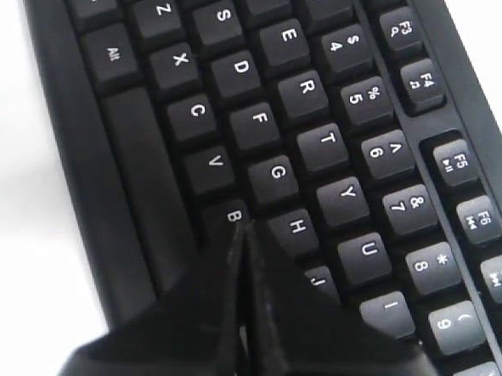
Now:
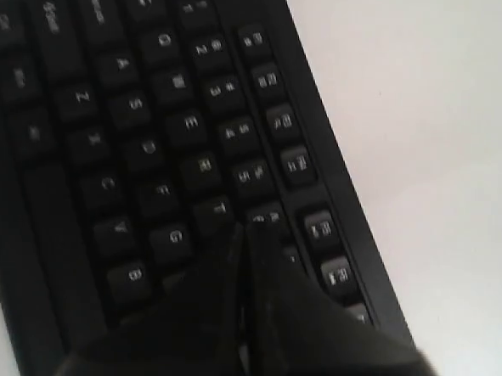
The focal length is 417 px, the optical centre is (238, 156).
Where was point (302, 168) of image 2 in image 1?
[430, 89]
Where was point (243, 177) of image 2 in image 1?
[355, 101]
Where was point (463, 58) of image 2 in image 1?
out of view
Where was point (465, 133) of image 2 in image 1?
out of view
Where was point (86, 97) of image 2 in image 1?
[167, 9]
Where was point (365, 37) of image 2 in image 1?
out of view
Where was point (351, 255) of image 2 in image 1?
[490, 192]
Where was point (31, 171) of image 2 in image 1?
[111, 96]
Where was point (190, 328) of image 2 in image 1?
on the gripper
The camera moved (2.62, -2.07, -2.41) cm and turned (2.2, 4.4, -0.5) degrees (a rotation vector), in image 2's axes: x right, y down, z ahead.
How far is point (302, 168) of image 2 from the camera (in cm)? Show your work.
Match in image 1: (430, 89)
Lens distortion: small
With the camera's turn undone = (430, 89) rotated by (-2.2, -4.4, 0.5) degrees = (392, 109)
Disparity in x = 392 - 302 = 90 px
Pixels from centre = 392 - 238 = 154 px
Depth = (focal length × move right - pixels from centre × move ahead) / disparity = (417 × 2.62 - 154 × (-2.41)) / 90 = (1092.54 - (-371.14)) / 90 = 1463.68 / 90 = 16.3 cm
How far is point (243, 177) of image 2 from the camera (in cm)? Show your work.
Match in image 1: (355, 101)
Lens distortion: small
With the camera's turn undone = (355, 101) rotated by (-2.2, -4.4, 0.5) degrees = (321, 119)
Disparity in x = 321 - 243 = 78 px
Pixels from centre = 321 - 238 = 83 px
Depth = (focal length × move right - pixels from centre × move ahead) / disparity = (417 × 2.62 - 83 × (-2.41)) / 78 = (1092.54 - (-200.03)) / 78 = 1292.57 / 78 = 16.6 cm
